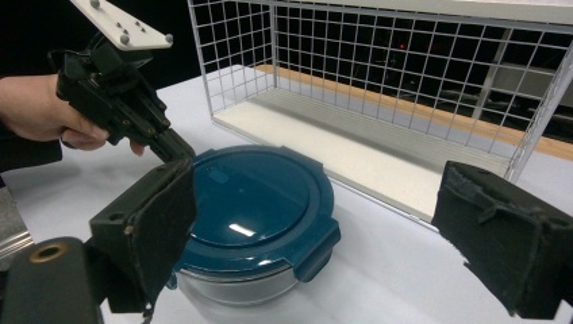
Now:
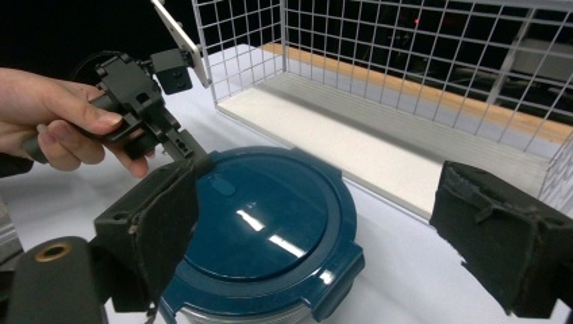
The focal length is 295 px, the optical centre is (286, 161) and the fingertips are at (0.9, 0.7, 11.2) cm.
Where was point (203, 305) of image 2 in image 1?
[199, 265]
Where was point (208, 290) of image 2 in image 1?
[203, 254]
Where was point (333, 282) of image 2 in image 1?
[312, 247]
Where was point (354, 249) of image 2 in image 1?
[331, 222]
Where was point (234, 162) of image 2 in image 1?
[228, 158]
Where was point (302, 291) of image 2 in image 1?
[285, 253]
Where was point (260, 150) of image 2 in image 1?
[252, 148]
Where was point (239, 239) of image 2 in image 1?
[232, 216]
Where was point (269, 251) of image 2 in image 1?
[257, 225]
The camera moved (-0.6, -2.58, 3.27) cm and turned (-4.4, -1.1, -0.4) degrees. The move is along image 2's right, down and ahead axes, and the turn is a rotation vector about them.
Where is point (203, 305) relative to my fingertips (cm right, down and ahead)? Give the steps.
In image 1: (199, 265)
Lens distortion: small
Corrected for the turn = (199, 265) rotated by (4.4, 1.1, 0.4) degrees = (206, 239)
Parallax in y = 239 − 305 = -66 px
Pixels from centre = 239 − 161 = 78 px
Depth = (focal length × move down − pixels from centre × move ahead) / parallax = (295 × (-2.58) − 78 × 3.27) / (-66) = (-761.1 − 255.06) / (-66) = -1016.16 / (-66) = 15.4 cm
Right of the camera = (x − centre x) × depth / focal length = (203 − 286) × 15.4 / 295 = -4.3 cm
Down from the camera = (y − centre y) × depth / focal length = (305 − 161) × 15.4 / 295 = 7.5 cm
From the fingertips = (right, down, depth) − fingertips = (-4.3, 7.5, 15.4) − (0.9, 0.7, 11.2) = (-5.2, 6.8, 4.2) cm
Would closing now pinch that exact spot? no
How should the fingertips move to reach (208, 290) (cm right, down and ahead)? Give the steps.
In image 1: (203, 254)
Lens distortion: small
Corrected for the turn = (203, 254) rotated by (4.4, 1.1, 0.4) degrees = (210, 229)
Parallax in y = 229 − 290 = -61 px
Pixels from centre = 229 − 161 = 68 px
Depth = (focal length × move down − pixels from centre × move ahead) / parallax = (295 × (-2.58) − 68 × 3.27) / (-61) = (-761.1 − 222.36) / (-61) = -983.46 / (-61) = 16.1 cm
Right of the camera = (x − centre x) × depth / focal length = (208 − 286) × 16.1 / 295 = -4.3 cm
Down from the camera = (y − centre y) × depth / focal length = (290 − 161) × 16.1 / 295 = 7.0 cm
From the fingertips = (right, down, depth) − fingertips = (-4.3, 7.0, 16.1) − (0.9, 0.7, 11.2) = (-5.2, 6.3, 4.9) cm
Would closing now pinch that exact spot? no
